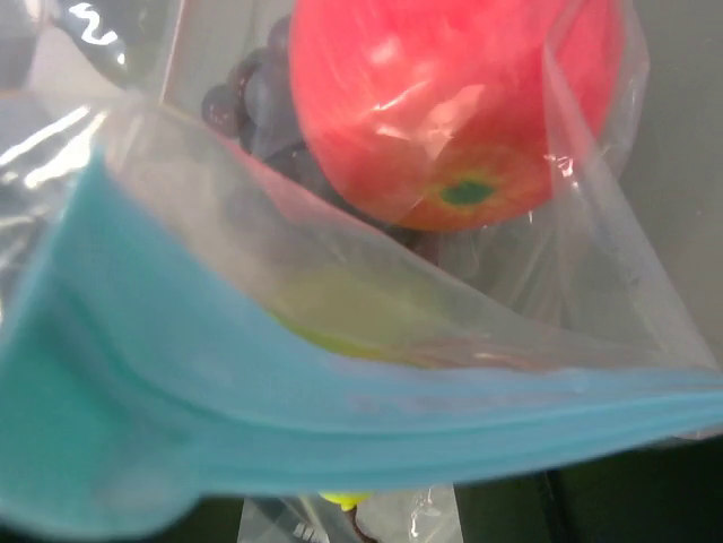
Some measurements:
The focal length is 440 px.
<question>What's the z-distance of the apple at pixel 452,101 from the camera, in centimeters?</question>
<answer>12.3 centimeters</answer>
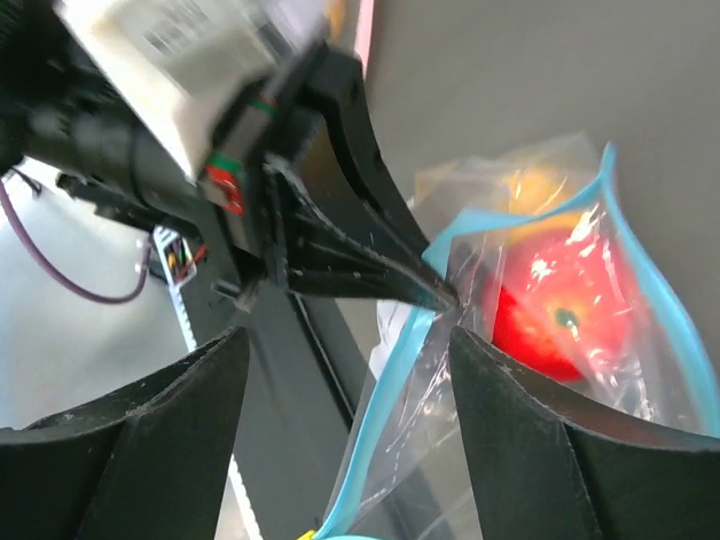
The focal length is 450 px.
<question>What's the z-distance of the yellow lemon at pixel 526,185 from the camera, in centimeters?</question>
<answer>33.5 centimeters</answer>
